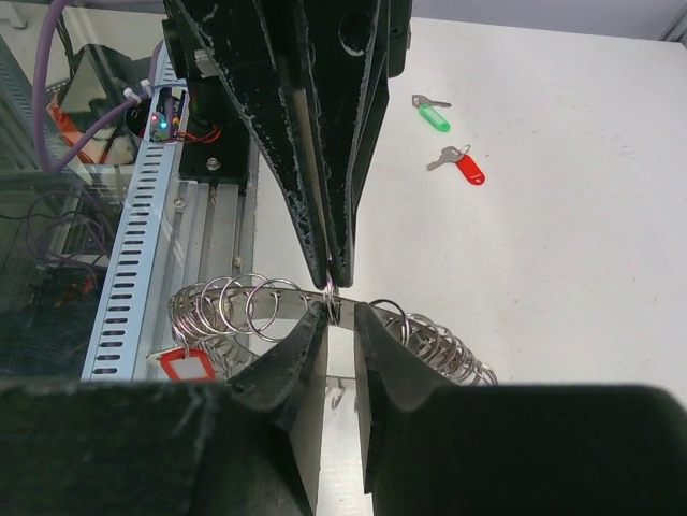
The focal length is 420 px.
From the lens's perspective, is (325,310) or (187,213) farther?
(187,213)

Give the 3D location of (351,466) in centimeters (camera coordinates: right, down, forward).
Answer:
(0.5, 15.5, 31.4)

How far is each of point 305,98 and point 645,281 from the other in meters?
0.472

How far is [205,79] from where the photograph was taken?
41.8 centimetres

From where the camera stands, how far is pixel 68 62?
2.278 feet

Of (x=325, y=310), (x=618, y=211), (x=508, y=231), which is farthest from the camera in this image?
(x=618, y=211)

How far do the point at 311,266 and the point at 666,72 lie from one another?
0.794 meters

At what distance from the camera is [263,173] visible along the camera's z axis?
1.467 feet

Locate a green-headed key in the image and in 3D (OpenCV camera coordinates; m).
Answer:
(433, 113), at (0.112, -0.187, 0.529)

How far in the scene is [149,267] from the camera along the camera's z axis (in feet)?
1.240

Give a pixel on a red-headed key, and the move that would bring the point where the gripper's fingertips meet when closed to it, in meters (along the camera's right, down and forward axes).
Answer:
(464,165), offset (0.142, -0.130, 0.341)

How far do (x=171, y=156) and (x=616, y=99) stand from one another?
2.018 feet

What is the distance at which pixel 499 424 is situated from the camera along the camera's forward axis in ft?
0.106

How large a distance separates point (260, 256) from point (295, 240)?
0.126 feet

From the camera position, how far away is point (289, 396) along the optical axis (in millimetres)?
69

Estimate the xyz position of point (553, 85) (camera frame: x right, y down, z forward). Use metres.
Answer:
(0.302, -0.254, 0.600)

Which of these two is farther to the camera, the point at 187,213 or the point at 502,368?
the point at 187,213

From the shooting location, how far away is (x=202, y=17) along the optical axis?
0.309 feet

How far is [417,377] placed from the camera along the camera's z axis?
0.268 ft
